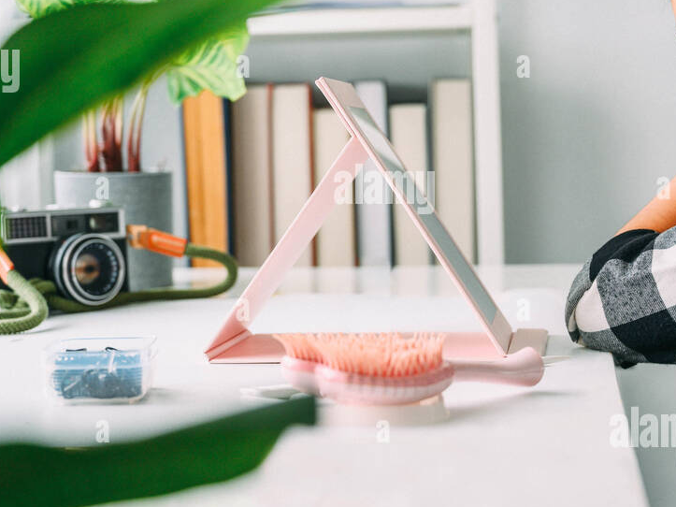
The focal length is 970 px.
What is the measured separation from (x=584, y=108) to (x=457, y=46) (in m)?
0.23

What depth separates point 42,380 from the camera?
0.71 metres

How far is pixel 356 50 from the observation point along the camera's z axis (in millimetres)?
1527

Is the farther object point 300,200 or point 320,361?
point 300,200

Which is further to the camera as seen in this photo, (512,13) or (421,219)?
(512,13)

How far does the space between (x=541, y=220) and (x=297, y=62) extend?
469 mm

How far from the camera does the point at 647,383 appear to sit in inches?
58.2

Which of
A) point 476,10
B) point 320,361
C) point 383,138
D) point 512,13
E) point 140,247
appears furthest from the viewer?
point 512,13

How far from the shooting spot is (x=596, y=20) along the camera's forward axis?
1503 mm

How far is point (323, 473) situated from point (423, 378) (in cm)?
12

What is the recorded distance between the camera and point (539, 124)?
1.54 meters

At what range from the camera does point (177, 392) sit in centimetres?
67

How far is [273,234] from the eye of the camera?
55.4 inches

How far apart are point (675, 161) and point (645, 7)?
0.25 meters

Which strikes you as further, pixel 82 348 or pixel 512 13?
pixel 512 13

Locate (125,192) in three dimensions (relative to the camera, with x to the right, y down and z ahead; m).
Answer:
(-0.24, -0.07, 1.10)

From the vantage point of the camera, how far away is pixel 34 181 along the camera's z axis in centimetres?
156

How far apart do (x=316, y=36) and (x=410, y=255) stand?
0.34 meters

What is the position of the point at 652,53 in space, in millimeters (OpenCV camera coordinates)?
(493, -313, 1493)

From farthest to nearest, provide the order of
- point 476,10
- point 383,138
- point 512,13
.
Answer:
1. point 512,13
2. point 476,10
3. point 383,138

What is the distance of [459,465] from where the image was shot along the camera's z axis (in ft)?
1.66

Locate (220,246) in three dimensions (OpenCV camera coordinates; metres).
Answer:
(-0.17, -0.01, 1.40)

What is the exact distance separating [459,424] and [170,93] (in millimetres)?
690
